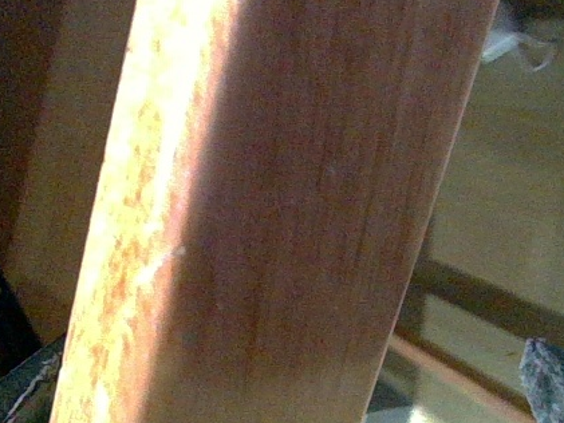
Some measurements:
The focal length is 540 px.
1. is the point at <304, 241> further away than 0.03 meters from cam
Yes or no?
Yes
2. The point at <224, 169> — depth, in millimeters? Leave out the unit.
62
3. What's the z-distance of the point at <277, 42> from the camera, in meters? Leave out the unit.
0.062
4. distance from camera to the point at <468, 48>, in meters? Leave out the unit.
0.077
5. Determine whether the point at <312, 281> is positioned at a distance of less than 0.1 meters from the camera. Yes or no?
Yes
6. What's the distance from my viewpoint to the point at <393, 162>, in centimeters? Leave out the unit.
7.4
